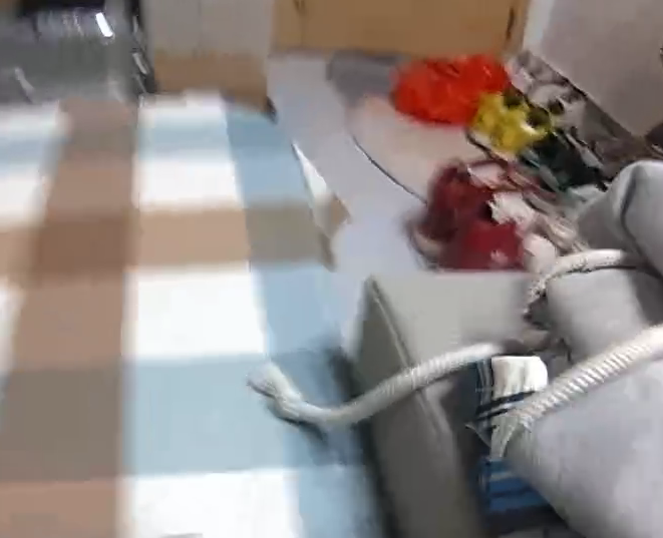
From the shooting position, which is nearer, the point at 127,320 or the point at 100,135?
the point at 127,320

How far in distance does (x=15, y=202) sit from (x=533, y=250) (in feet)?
3.00

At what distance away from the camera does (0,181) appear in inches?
14.75

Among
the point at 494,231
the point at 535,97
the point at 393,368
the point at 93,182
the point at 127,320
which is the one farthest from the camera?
the point at 535,97

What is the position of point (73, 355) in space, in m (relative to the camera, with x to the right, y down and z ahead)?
(-0.117, 0.037, 0.265)

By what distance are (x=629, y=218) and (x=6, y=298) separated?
0.28 meters

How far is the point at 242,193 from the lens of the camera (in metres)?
0.38

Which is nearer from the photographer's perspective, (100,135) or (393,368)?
(393,368)

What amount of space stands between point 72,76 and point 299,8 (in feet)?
2.46

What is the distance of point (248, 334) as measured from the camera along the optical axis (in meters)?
0.29

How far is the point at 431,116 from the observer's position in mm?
1388

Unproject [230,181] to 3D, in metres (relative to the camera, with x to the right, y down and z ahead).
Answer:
(-0.062, -0.056, 0.391)

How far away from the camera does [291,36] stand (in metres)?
1.60

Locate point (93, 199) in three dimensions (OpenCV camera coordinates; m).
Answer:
(-0.143, -0.046, 0.363)

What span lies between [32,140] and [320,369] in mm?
293

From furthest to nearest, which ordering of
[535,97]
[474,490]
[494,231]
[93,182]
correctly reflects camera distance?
1. [535,97]
2. [494,231]
3. [93,182]
4. [474,490]

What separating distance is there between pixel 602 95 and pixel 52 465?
1527mm

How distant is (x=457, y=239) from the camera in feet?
3.44

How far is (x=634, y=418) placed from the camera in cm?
13.7

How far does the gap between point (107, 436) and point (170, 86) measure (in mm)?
974

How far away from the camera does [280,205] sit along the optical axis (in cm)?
37.6

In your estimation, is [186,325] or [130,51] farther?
[130,51]

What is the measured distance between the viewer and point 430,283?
254 mm
